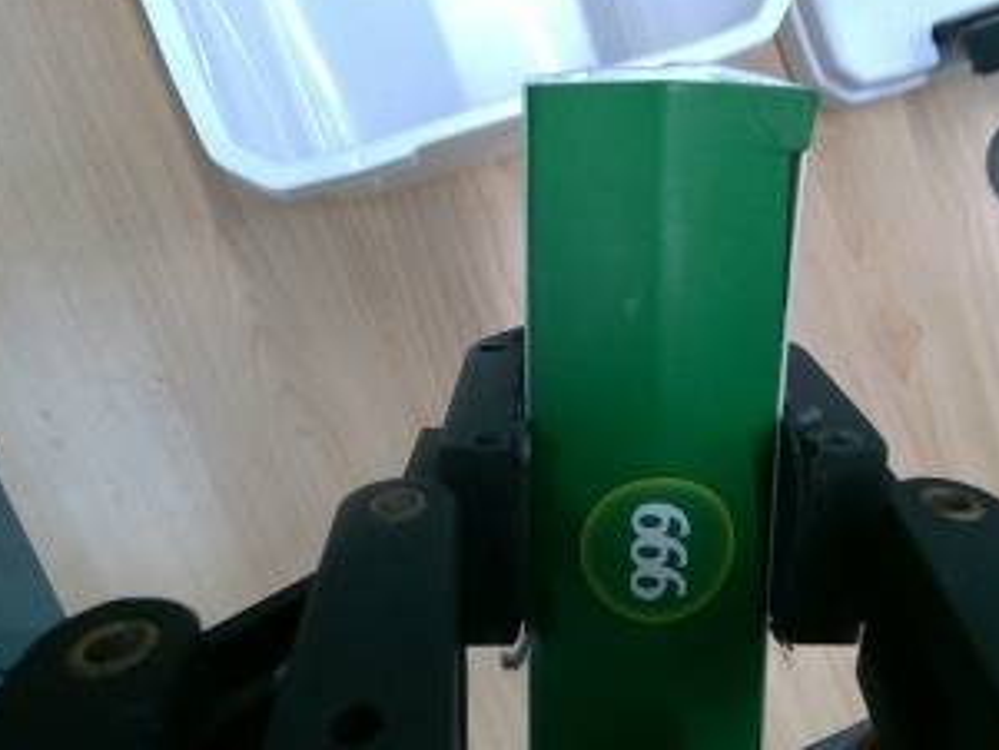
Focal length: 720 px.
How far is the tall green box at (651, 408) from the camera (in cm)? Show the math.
True size ≈ 2.8 cm
Edges: (529, 408), (778, 408)
Size in the image = 778 - 529 = 249 px
Distance = focal length · true size / size in the image = 720 · 2.8 / 249 = 8.1 cm
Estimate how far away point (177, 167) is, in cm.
30.9
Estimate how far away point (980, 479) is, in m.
0.381
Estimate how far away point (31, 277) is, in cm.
30.5
